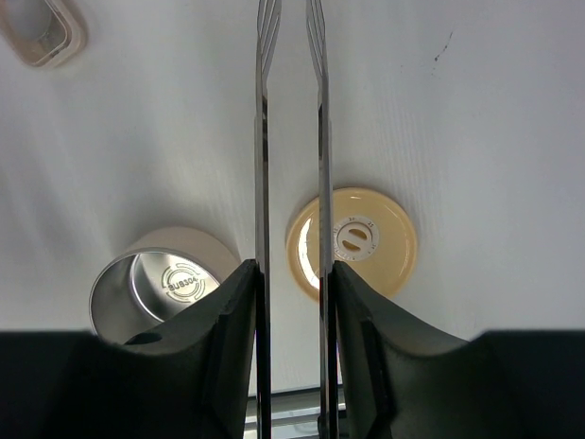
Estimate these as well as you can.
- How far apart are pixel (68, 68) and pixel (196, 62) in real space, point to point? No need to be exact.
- 102 millimeters.
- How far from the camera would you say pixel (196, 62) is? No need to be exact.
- 290 millimeters.
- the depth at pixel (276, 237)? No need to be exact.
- 333 millimeters.
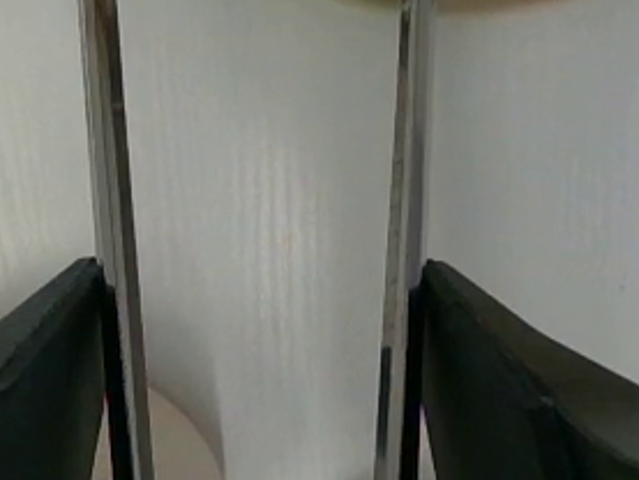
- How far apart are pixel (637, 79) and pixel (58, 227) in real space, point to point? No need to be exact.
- 181 millimeters.
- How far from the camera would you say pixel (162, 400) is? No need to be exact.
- 312 millimeters.
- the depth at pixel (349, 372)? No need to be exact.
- 310 millimeters.
